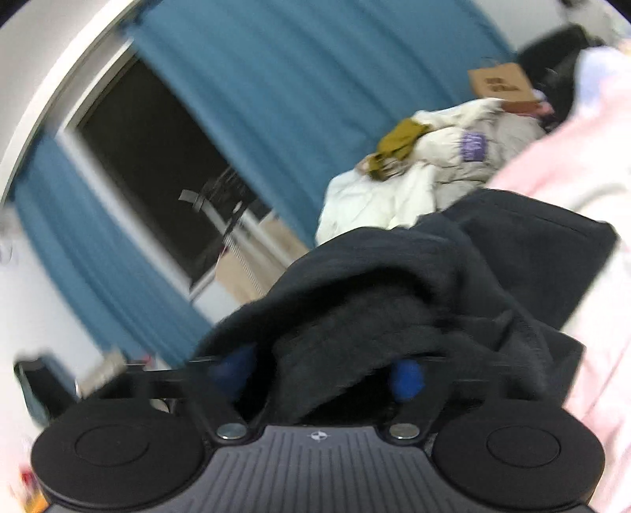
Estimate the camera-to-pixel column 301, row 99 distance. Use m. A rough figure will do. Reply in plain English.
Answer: Pixel column 301, row 99 has a depth from the camera of 1.2 metres.
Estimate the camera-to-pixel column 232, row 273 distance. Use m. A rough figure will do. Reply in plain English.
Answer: Pixel column 232, row 273 has a depth from the camera of 1.4 metres.
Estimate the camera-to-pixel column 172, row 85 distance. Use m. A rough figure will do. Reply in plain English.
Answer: Pixel column 172, row 85 has a depth from the camera of 1.1 metres.
